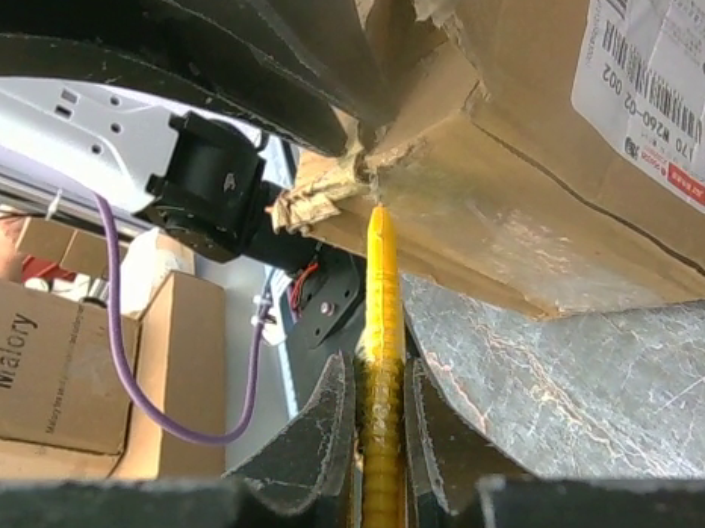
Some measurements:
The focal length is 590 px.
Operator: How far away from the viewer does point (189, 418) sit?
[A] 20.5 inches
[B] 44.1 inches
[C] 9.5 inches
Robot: A
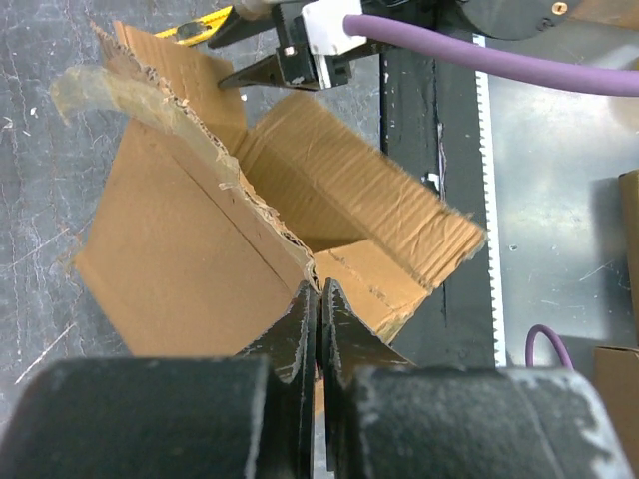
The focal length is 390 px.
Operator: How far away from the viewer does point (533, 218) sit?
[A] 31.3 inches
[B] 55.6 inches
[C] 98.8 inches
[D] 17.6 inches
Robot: D
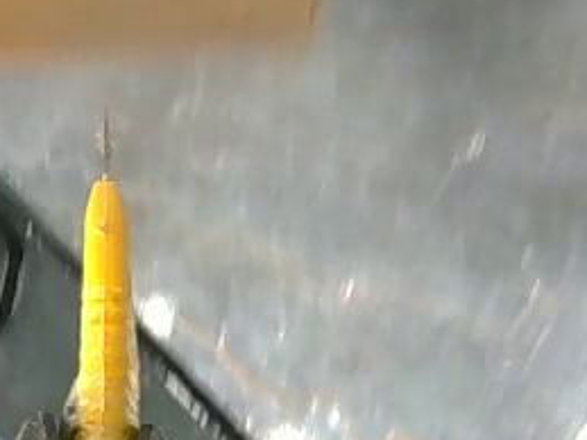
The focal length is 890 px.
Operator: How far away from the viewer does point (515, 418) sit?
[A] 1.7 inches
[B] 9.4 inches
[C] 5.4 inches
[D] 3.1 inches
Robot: B
